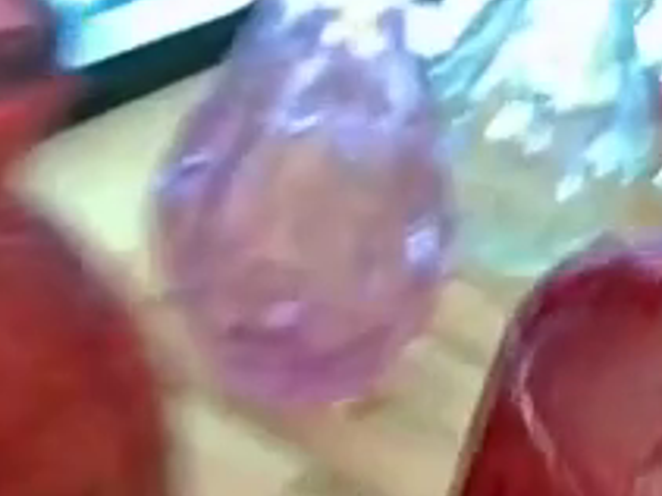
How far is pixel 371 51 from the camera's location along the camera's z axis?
0.182m

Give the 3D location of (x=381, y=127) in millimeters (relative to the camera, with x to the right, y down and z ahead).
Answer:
(10, -21, 188)

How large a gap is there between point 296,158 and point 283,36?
0.83 inches

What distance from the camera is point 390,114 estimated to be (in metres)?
0.187

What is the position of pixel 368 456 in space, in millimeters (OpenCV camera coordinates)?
(17, 89, 434)

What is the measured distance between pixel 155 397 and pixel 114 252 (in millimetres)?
391

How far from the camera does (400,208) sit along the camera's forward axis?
0.191m

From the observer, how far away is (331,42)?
0.182 meters

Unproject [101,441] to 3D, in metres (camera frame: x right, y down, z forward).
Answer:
(-0.026, 0.023, 0.126)

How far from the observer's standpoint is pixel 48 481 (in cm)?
12.2

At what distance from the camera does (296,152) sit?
7.57 inches

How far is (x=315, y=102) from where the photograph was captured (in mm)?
188

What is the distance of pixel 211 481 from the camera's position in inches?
16.25

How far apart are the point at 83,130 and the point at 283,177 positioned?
16.68 inches

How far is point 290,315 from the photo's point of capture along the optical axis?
0.665ft
